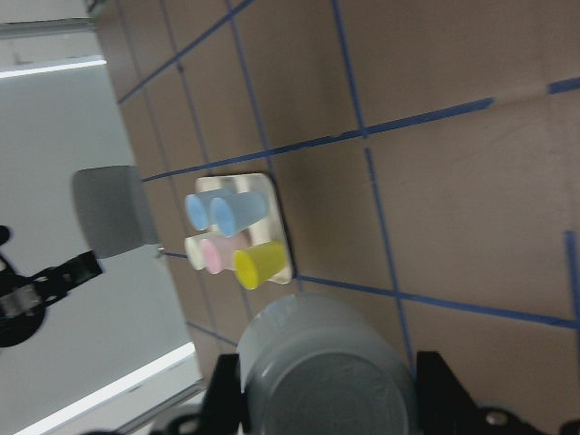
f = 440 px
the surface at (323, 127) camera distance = 65.1 centimetres
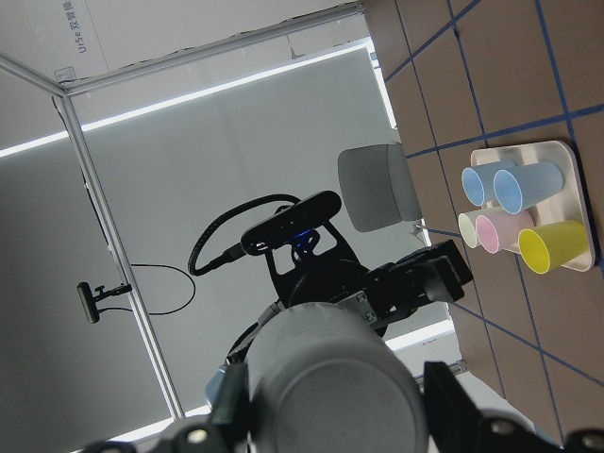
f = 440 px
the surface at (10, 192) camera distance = 199.1 centimetres
